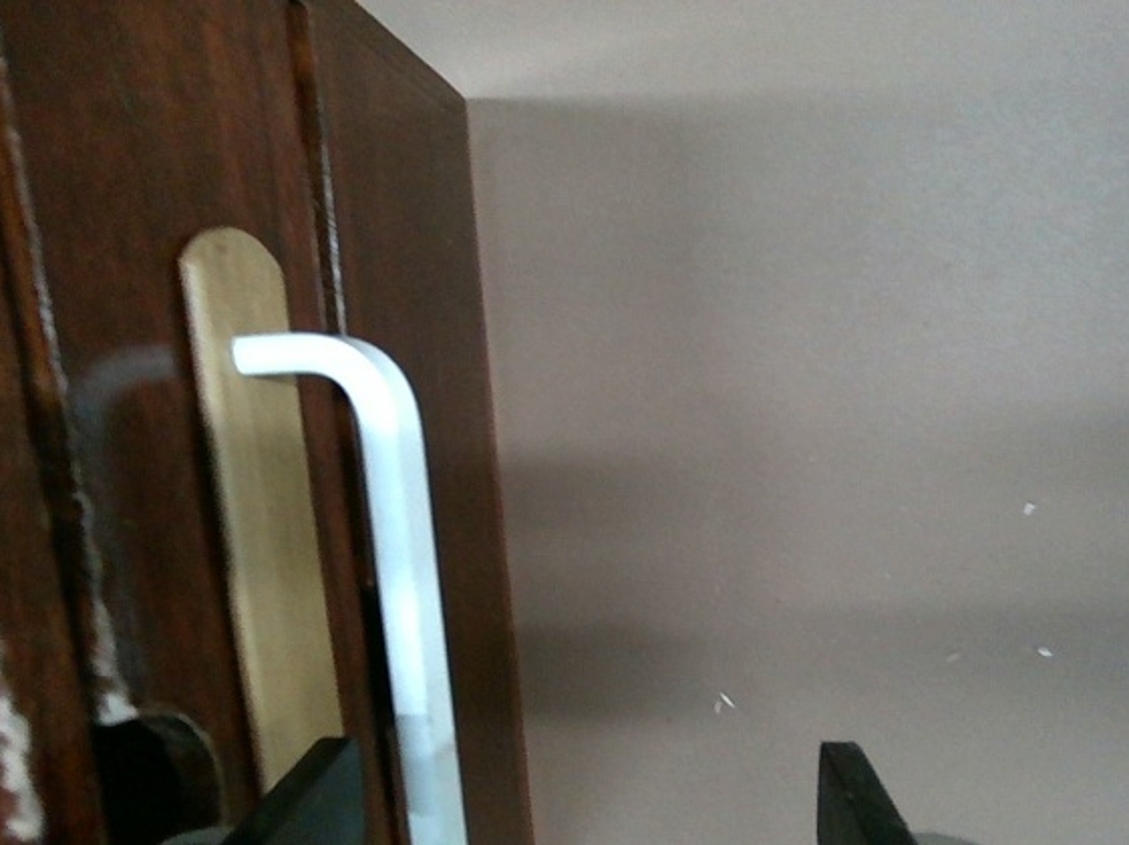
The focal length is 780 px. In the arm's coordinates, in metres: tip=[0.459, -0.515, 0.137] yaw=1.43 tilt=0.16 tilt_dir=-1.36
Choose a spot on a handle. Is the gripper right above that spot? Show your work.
Handle: pixel (379, 393)
Where the gripper would land: (668, 596)
Gap right in the image ≈ -0.034 m
Gap up in the image ≈ 0.084 m
Image right, in the arm's axes = (cos(yaw), sin(yaw)) = (cos(1.43), sin(1.43)) = (0.140, 0.990)
Image up, in the arm's axes = (-sin(yaw), cos(yaw)) = (-0.990, 0.140)
Move = gap right × image right + gap up × image up = -0.034 × (0.140, 0.990) + 0.084 × (-0.990, 0.140) = (-0.088, -0.022) m
Goal = tip + move = (0.459, -0.515) + (-0.088, -0.022) = (0.371, -0.537) m
Length of the move = √((-0.088)² + (-0.022)²) = 0.091 m
Lined up (within 0.02 m)? 0.091 ≥ 0.02, so no
